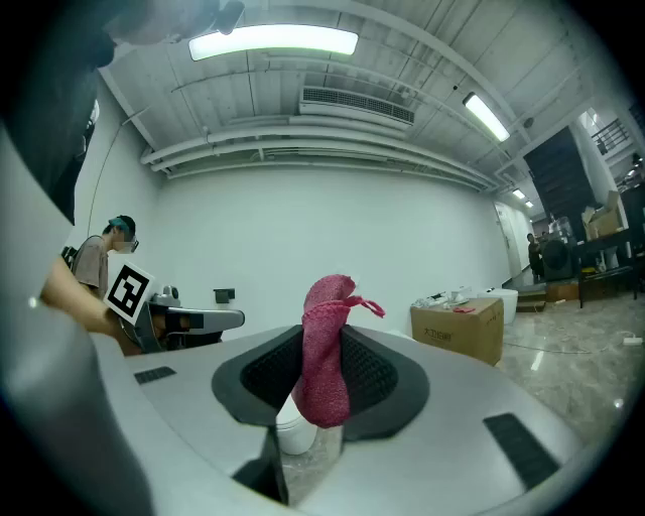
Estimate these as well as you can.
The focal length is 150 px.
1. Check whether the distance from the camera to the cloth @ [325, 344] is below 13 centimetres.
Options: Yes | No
Yes
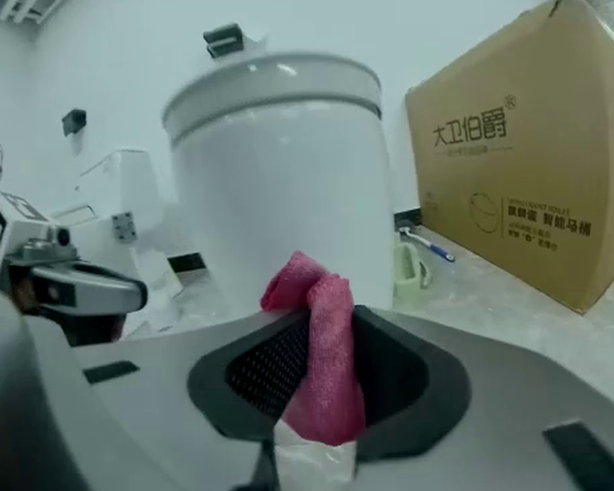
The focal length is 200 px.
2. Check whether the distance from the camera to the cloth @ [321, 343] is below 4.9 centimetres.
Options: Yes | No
No
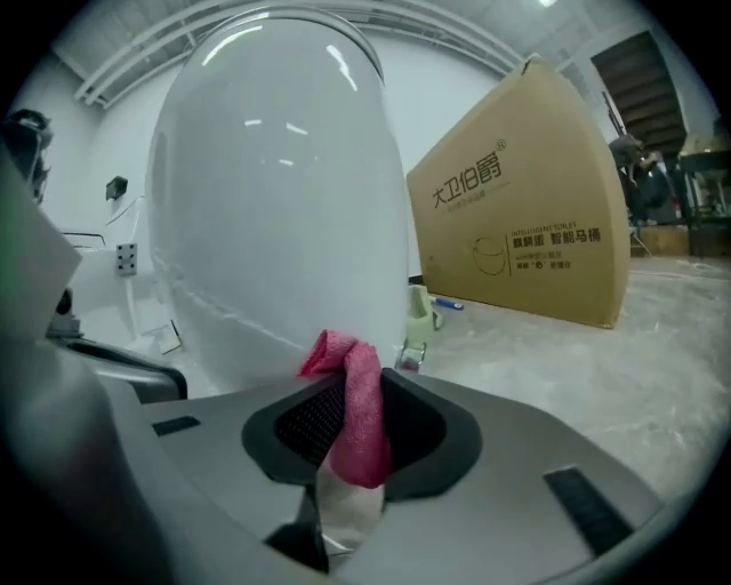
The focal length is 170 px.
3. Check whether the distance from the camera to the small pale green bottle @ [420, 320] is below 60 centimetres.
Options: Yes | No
Yes
